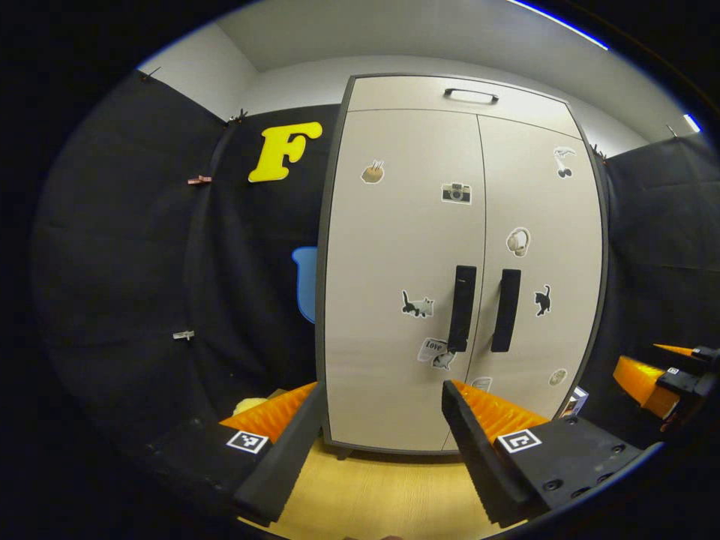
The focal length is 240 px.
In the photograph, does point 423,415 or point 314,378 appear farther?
point 314,378

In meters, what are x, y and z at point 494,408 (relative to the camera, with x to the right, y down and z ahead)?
(0.068, 0.082, 0.090)

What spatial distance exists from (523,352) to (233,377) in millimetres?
1146

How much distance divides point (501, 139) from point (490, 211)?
170 millimetres

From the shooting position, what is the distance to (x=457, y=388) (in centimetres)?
12.4

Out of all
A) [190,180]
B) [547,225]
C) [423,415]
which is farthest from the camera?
[190,180]

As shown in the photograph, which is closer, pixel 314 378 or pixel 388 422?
pixel 388 422

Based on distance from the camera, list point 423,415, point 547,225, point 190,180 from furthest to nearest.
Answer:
point 190,180
point 423,415
point 547,225

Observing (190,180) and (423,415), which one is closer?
(423,415)

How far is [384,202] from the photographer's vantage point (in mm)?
373

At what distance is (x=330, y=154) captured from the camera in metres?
0.395

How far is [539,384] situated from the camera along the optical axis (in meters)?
0.305

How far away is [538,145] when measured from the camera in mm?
297

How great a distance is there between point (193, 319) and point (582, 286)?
1.273 meters

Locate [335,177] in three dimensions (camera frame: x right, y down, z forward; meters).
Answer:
(-0.046, -0.185, 0.394)

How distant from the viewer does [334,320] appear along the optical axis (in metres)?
0.399

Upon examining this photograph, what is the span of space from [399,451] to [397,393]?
221 mm

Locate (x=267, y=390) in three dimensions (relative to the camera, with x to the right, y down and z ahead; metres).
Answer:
(-0.429, 0.601, 0.892)

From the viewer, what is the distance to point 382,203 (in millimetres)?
374

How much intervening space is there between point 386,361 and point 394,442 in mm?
247

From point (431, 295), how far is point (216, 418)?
1252mm

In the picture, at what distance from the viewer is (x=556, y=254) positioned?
29.9cm

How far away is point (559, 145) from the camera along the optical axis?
0.925 feet
